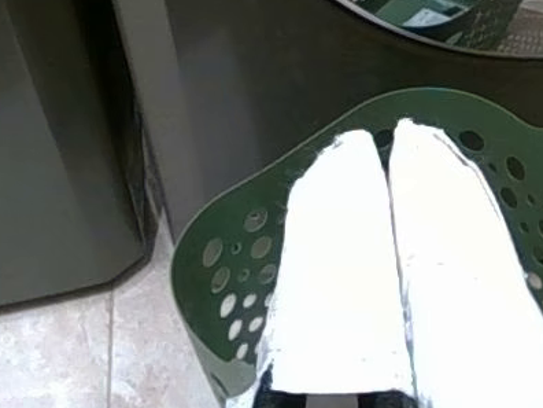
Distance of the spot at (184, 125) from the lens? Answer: 69.8 cm
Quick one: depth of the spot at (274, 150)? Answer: 71.7 cm
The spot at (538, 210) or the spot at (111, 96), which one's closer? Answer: The spot at (538, 210)
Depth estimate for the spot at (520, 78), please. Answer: 66.3 cm
